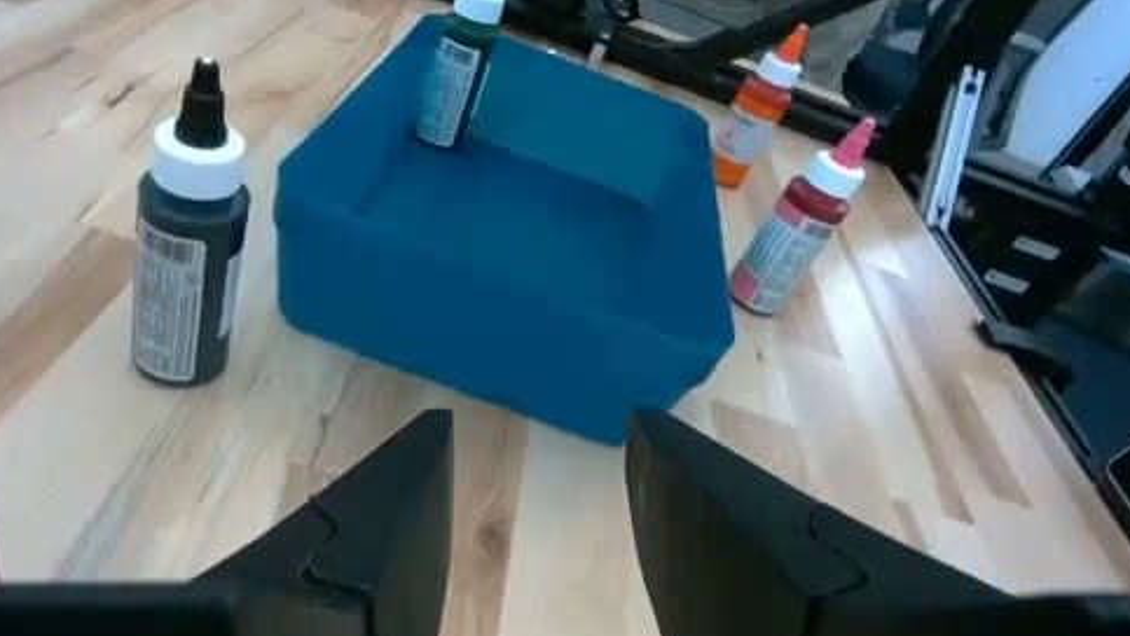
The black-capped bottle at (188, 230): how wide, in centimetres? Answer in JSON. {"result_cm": 3.4}
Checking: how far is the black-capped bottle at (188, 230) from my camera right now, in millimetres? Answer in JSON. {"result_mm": 238}
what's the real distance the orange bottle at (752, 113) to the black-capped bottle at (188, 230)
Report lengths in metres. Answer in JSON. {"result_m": 0.435}
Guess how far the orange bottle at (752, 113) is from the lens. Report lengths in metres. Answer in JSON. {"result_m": 0.542}
